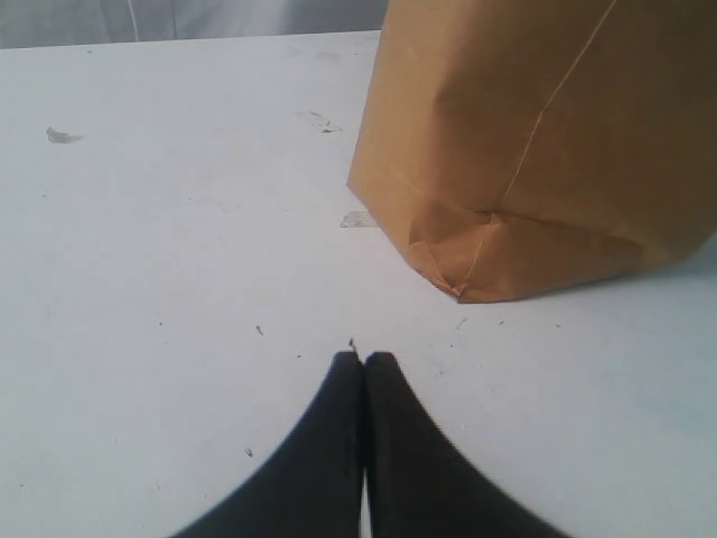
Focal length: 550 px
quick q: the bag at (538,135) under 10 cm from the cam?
no

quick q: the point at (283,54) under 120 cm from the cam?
yes

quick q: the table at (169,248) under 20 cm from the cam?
no

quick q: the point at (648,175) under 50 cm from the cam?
yes

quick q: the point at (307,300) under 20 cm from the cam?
no

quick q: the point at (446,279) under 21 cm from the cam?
no

